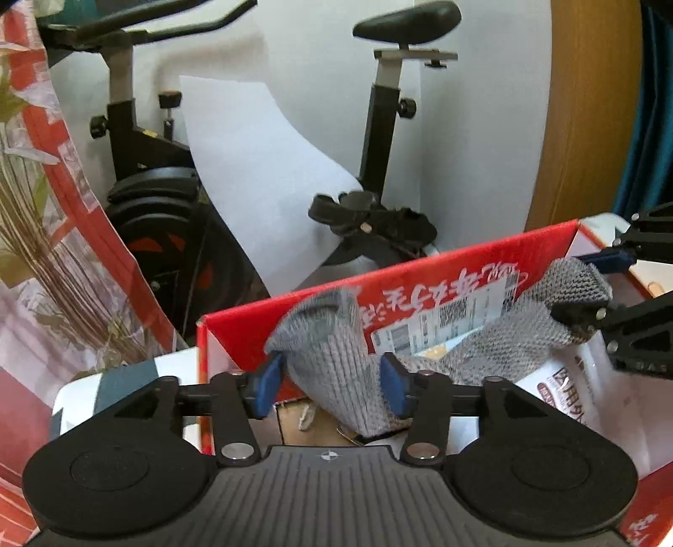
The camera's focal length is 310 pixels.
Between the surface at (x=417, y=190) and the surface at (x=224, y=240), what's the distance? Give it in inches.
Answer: 30.1 in
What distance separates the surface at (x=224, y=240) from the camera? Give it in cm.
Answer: 71.8 cm
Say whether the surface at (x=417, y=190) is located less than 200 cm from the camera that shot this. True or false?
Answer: true
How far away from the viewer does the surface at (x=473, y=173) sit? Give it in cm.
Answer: 77.9 cm
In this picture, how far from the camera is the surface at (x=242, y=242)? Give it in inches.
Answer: 24.2 in
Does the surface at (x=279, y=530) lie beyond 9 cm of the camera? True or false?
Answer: false
